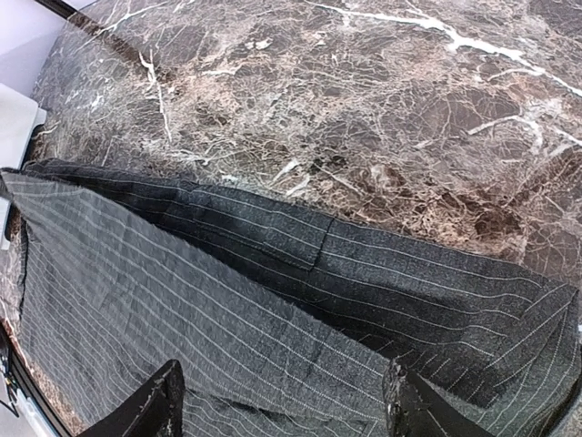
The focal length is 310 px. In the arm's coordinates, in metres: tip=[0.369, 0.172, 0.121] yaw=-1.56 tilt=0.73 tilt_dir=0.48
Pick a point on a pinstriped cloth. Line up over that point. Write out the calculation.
Pinstriped cloth: at (282, 304)
Where the gripper would land: (336, 336)
Error right in the image ≈ -0.032 m
Error up in the image ≈ 0.018 m
Image right, in the arm's axes = (cos(yaw), sin(yaw)) = (cos(-1.56), sin(-1.56)) = (0.011, -1.000)
Image up, in the arm's axes = (-sin(yaw), cos(yaw)) = (1.000, 0.011)
Move = error right × image right + error up × image up = -0.032 × (0.011, -1.000) + 0.018 × (1.000, 0.011) = (0.018, 0.032) m
New position = tip + move = (0.369, 0.172) + (0.018, 0.032) = (0.387, 0.204) m
Distance to move = √(0.018² + 0.032²) = 0.037 m
Already lined up (within 0.02 m)? 0.037 ≥ 0.02, so no
